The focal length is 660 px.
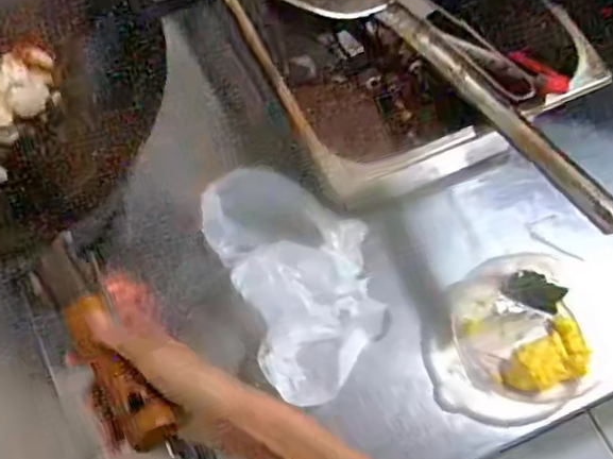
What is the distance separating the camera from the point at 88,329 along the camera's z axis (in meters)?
0.45

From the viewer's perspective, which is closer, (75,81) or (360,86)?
(75,81)

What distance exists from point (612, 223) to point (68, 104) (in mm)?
554

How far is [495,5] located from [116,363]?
0.62m

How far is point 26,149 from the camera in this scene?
69.1 centimetres

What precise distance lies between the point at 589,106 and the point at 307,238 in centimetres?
46.5

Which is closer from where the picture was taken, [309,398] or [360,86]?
[309,398]

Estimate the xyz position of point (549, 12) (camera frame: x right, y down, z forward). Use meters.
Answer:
(0.256, -0.229, 0.757)

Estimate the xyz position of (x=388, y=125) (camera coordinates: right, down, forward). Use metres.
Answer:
(0.094, -0.121, 0.818)

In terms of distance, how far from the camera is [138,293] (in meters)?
0.74

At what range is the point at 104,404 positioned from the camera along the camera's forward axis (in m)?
0.45

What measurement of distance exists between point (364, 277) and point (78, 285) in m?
0.33

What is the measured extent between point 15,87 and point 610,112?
750mm

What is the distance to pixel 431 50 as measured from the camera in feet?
2.44

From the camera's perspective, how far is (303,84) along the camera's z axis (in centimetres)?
84.6

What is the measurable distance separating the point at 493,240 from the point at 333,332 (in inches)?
10.38

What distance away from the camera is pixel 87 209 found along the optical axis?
72.2 cm

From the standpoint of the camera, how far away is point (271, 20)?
2.750 feet

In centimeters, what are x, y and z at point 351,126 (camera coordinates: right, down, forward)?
(5.0, -12.3, 83.7)

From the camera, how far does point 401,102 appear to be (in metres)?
0.81
